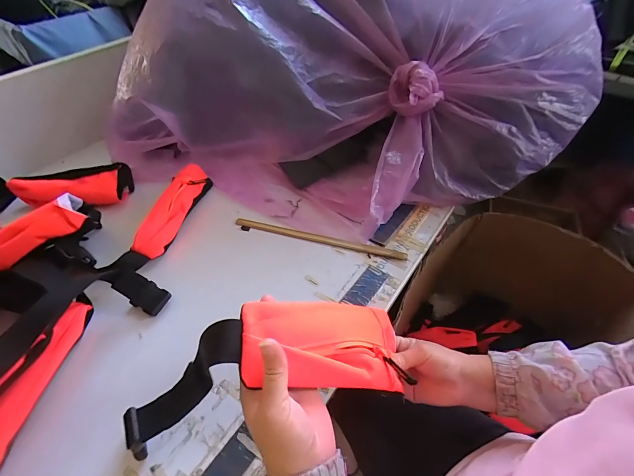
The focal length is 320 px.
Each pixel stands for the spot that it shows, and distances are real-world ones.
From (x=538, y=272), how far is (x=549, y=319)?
8.76 inches

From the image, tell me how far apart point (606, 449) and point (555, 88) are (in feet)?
2.017

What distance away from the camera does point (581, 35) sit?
590mm

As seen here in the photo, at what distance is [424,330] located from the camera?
112.2cm

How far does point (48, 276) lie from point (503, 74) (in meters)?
0.837

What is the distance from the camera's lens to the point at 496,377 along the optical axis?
37.8 centimetres

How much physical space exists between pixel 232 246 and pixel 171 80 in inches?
13.82

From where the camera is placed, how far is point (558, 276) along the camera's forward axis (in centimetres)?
112.5

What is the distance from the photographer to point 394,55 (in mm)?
615

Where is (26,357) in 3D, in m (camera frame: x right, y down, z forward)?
(-0.380, 0.156, 0.413)

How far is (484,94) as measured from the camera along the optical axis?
1.957 feet

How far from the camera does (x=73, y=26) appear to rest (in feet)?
4.992

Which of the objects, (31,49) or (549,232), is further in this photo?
(31,49)

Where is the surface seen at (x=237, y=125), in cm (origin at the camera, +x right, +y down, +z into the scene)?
(-17.2, -24.4, 68.2)

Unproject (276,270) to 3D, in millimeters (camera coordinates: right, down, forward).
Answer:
(-73, 59, 573)

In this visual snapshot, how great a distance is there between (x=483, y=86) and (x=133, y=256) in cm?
71.4

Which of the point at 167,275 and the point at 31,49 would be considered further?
the point at 31,49

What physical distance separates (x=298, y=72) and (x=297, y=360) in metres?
0.533

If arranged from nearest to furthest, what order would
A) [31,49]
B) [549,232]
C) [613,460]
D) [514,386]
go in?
[613,460], [514,386], [549,232], [31,49]

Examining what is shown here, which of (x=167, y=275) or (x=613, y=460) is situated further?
(x=167, y=275)

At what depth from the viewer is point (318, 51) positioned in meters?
0.635

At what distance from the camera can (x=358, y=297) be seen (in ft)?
1.719

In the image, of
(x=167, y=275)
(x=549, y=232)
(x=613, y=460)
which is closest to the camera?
(x=613, y=460)
